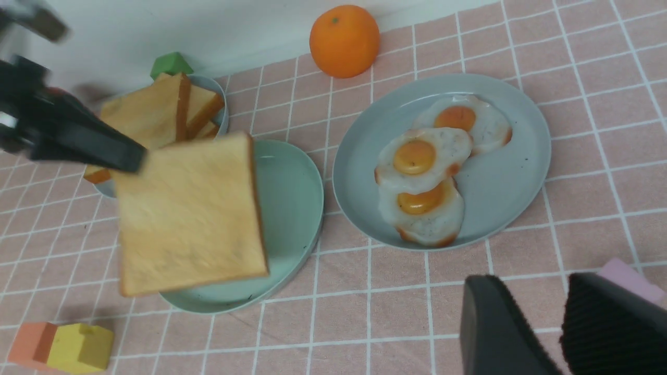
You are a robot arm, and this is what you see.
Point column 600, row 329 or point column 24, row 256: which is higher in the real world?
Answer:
Point column 600, row 329
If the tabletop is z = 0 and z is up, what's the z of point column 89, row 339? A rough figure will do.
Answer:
1 inch
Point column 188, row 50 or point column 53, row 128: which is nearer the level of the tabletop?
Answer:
Point column 188, row 50
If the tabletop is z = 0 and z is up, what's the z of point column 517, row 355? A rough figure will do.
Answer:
10 inches
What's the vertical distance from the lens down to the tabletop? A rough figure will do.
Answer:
14 inches
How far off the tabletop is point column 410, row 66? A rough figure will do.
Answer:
0 inches
